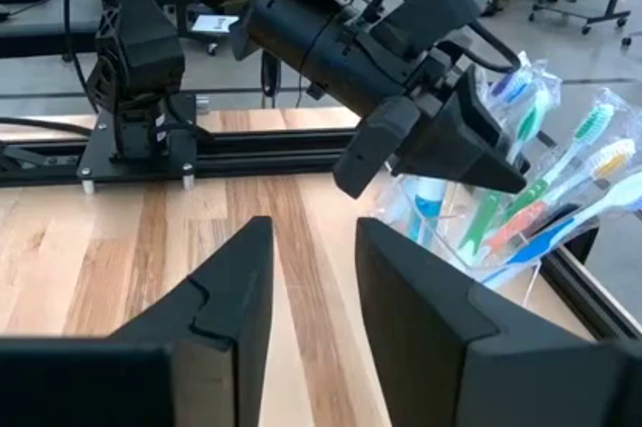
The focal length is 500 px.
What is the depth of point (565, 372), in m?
0.04
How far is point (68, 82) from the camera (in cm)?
296.0
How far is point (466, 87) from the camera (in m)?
0.32
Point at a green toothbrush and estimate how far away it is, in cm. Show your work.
Pixel: (594, 125)
Edge pixels: (522, 208), (611, 105)
Apparent size = sqrt((611 - 522)^2 + (208 - 105)^2) = 136 px
Real size ≈ 8.4 cm
Depth = focal length * real size / apparent size = 500 * 8.4 / 136 = 30.9 cm
